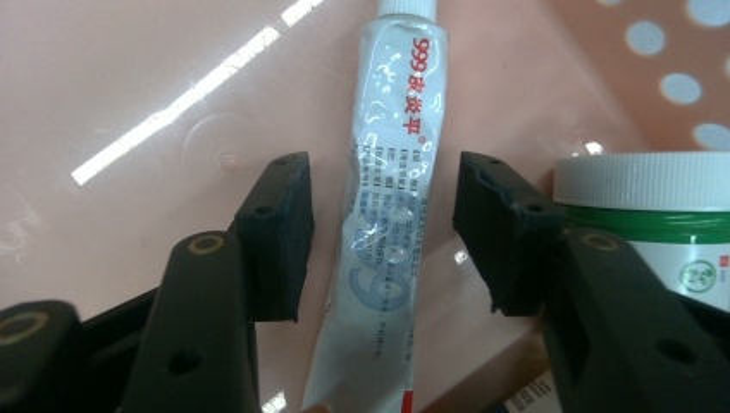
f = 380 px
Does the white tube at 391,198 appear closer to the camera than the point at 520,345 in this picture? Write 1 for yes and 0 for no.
1
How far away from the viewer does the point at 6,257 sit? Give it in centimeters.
10.5 centimeters.
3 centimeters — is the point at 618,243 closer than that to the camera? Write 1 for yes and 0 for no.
0
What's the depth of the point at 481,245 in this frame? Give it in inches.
3.4 inches.
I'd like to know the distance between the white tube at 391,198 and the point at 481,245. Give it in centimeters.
2.4 centimeters.
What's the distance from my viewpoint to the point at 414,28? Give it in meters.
0.086 meters.
